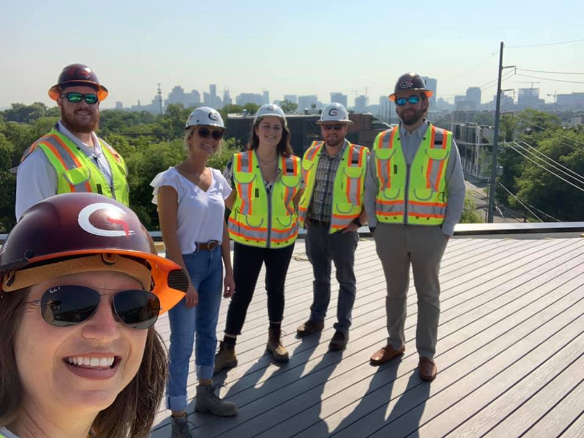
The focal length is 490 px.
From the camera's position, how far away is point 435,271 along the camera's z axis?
3.30 meters

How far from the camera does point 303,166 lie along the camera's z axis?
3906 mm

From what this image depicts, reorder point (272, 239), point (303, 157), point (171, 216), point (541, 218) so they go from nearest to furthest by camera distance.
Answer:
point (171, 216), point (272, 239), point (303, 157), point (541, 218)

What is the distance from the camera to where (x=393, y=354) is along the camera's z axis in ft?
11.4

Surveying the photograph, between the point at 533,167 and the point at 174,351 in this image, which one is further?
the point at 533,167

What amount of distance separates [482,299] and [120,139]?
130ft

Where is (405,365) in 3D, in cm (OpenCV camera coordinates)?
(79, 102, 342)

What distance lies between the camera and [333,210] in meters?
3.66

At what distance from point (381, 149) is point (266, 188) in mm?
852

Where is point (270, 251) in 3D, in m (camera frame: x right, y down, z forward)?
(-0.15, 0.22, 3.35)

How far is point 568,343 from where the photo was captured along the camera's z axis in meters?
3.69

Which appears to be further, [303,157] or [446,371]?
[303,157]

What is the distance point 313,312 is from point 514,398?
1.55 m

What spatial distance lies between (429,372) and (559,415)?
30.0 inches

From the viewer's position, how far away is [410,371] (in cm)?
335

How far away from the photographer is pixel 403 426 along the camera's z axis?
2.76 m

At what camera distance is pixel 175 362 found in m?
2.55

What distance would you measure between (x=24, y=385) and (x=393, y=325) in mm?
2883

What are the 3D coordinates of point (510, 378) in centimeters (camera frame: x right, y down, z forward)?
(142, 104, 321)

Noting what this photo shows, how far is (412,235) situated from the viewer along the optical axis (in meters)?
3.30

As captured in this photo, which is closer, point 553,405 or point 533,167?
point 553,405

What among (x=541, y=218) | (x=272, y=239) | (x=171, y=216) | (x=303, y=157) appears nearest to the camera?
(x=171, y=216)

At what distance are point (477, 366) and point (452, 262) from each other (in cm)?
231
